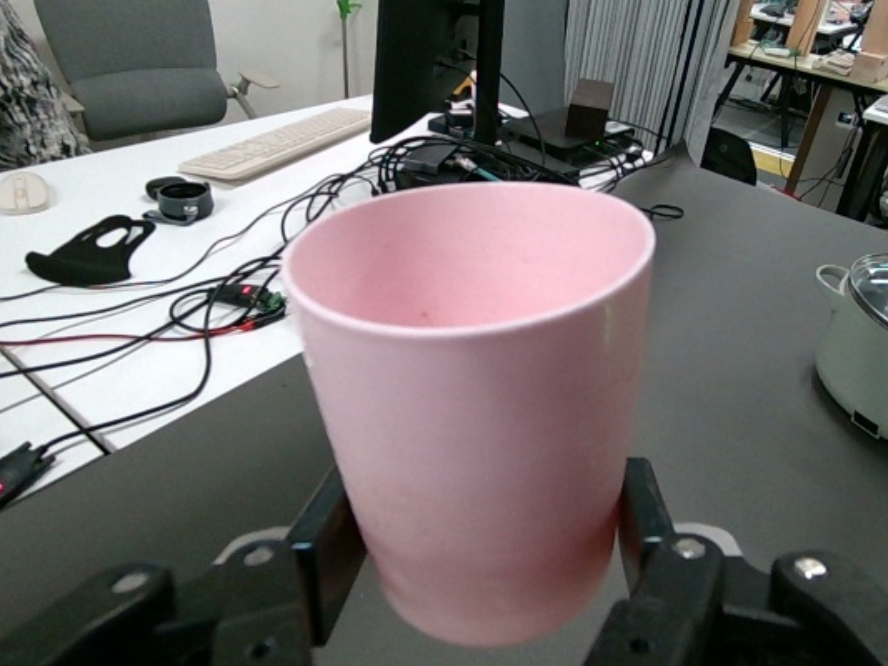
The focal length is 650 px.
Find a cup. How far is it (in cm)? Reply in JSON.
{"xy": [457, 415], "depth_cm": 9.6}
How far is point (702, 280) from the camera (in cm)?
96.5
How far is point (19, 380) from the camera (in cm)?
64.2
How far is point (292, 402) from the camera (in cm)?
65.8
